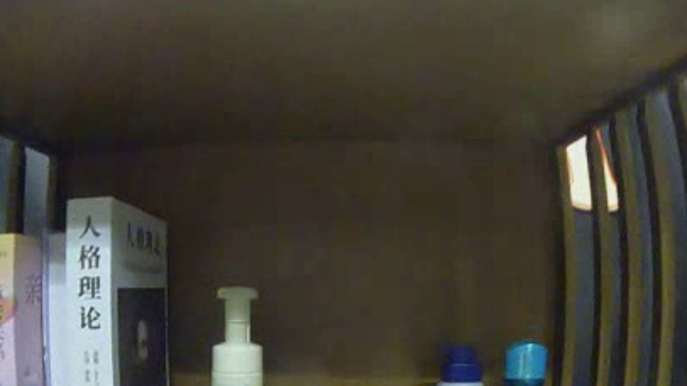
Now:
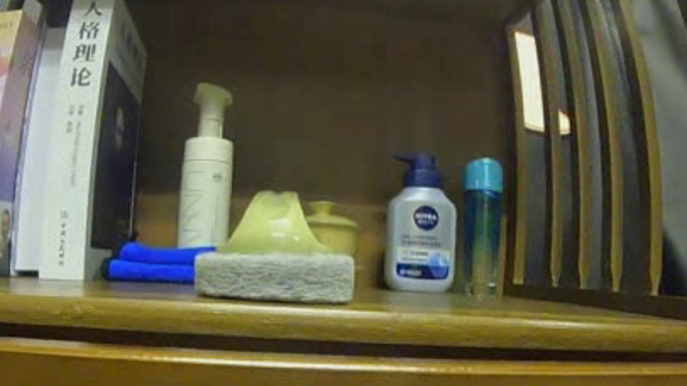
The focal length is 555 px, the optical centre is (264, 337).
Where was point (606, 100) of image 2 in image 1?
[662, 295]
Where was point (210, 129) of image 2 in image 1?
[237, 334]
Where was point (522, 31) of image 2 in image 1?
[575, 154]
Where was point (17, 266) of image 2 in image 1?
out of view
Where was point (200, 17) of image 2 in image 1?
[220, 163]
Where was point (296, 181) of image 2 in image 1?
[334, 352]
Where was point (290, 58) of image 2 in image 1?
[321, 209]
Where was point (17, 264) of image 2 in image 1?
out of view
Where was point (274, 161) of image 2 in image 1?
[310, 332]
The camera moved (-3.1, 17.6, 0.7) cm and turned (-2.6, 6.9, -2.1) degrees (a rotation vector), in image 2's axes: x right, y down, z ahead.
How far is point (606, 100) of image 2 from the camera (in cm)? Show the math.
In image 1: (662, 295)
Lens distortion: too large to triangulate
Depth by eye ~ 34.0 cm
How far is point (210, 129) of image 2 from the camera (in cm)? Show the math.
In image 1: (237, 334)
Lens distortion: too large to triangulate
Depth by eye ~ 45.0 cm
